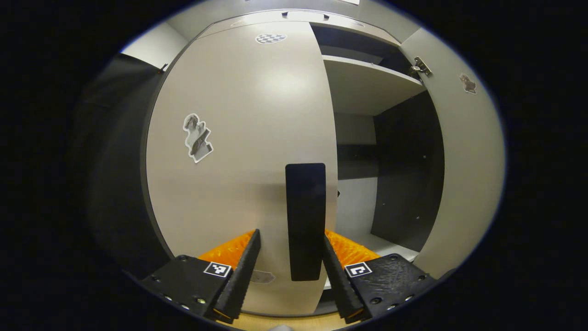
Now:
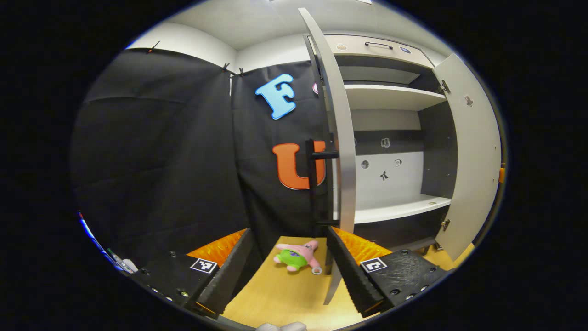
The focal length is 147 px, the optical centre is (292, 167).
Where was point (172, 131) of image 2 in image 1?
[101, 140]
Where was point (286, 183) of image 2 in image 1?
hidden
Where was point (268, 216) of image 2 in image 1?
hidden
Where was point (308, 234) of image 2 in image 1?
hidden
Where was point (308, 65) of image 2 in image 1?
hidden
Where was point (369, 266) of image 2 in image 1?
on the gripper
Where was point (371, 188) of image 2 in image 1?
hidden
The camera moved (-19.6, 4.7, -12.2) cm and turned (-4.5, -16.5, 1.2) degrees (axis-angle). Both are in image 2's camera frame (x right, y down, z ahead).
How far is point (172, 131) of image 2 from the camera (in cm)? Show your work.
In image 1: (101, 140)
Lens distortion: too large to triangulate
Estimated depth ≈ 47.0 cm
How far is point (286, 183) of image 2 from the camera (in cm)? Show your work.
In image 1: hidden, so can't triangulate
Estimated depth ≈ 75.7 cm
